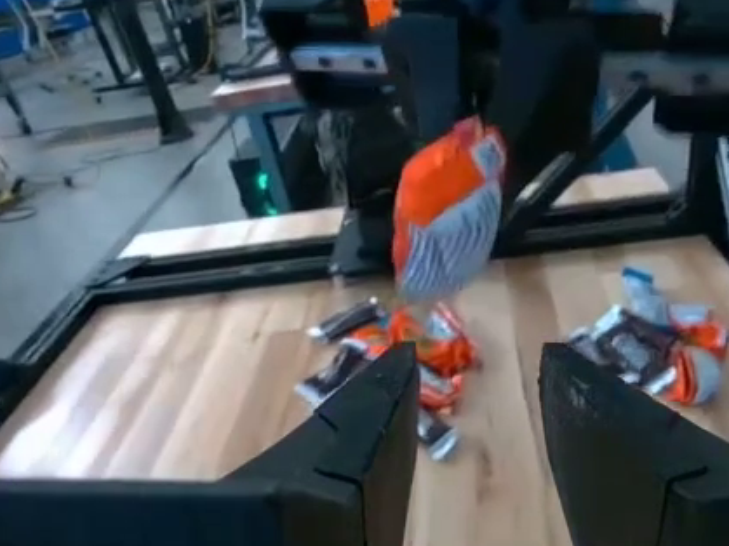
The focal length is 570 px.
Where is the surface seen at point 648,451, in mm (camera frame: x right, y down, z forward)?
(33, 21, 61)

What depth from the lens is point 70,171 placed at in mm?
4360

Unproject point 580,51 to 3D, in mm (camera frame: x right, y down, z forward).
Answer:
(68, -70, 170)

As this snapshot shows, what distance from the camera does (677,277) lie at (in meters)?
0.539

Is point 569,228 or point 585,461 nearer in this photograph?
point 585,461

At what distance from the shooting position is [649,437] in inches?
2.53

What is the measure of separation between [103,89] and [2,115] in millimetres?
860

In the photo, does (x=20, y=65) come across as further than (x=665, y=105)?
Yes

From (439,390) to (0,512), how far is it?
0.446m

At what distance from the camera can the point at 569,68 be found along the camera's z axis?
17.5 centimetres

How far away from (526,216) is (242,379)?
1.127 feet

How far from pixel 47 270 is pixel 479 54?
3.305 metres

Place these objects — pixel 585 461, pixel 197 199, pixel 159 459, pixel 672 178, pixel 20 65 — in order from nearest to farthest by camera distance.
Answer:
pixel 585 461 → pixel 159 459 → pixel 672 178 → pixel 197 199 → pixel 20 65

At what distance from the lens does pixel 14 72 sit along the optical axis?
5.432 meters

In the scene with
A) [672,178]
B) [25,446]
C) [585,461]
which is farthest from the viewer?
[672,178]

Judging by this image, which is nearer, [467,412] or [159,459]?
[467,412]

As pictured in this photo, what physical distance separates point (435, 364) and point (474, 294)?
12.8 cm

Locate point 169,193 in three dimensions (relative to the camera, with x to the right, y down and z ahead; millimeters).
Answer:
(-1156, -476, 3553)

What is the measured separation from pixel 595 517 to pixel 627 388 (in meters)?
0.019

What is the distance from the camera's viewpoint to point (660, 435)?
0.065 metres

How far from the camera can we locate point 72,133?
5209 mm

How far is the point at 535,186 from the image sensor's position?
0.610 metres

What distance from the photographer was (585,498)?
0.078m
